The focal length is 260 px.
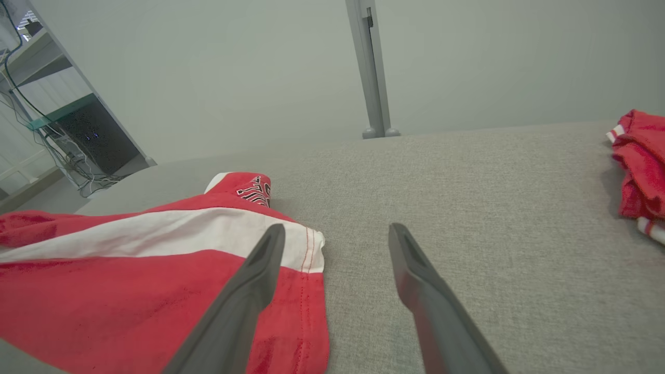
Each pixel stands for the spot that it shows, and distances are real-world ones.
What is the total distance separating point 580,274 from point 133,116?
1271 millimetres

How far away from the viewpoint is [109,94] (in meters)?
0.91

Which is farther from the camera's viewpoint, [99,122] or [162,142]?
[99,122]

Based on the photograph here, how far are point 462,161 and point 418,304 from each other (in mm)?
245

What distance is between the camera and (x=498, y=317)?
5.74 inches

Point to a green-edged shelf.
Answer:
(75, 107)

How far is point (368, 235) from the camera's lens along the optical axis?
220 millimetres

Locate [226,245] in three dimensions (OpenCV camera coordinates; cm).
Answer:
(-7.8, 2.8, 19.0)

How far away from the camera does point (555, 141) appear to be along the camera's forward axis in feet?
0.88

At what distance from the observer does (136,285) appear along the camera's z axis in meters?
0.18

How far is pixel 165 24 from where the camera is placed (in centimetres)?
67.6

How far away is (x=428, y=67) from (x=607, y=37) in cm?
30.8

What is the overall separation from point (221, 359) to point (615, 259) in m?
0.22

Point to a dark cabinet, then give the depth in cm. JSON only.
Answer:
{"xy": [95, 137], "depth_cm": 171.8}

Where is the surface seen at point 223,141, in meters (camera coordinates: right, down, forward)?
(-0.387, -0.239, 0.909)

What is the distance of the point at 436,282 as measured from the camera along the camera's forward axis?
74 millimetres

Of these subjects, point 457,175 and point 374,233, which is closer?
point 374,233

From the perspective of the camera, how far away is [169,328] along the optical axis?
161mm

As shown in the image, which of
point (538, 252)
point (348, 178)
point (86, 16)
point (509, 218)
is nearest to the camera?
point (538, 252)
